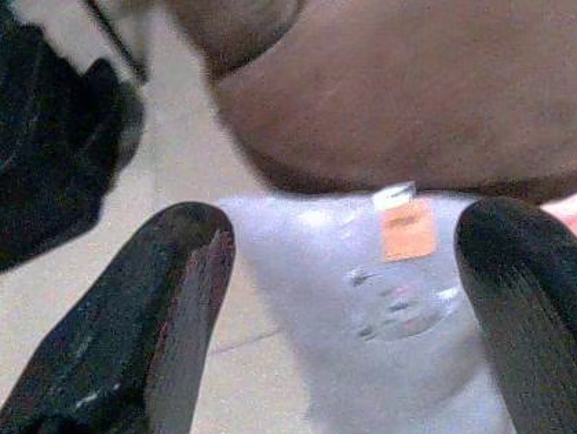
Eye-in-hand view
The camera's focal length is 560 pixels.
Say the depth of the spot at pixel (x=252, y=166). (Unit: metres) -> Close to 0.719 metres.
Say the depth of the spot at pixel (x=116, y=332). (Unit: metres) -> Close to 0.066 metres.
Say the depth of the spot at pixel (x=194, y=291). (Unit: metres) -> Close to 0.081 metres.
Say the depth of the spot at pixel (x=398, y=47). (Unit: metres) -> Close to 0.573 metres.
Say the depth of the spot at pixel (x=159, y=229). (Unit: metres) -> Close to 0.088 metres.
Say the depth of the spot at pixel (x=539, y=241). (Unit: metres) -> Close to 0.078 metres.
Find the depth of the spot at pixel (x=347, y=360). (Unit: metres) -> Somewhere near 0.572 metres.
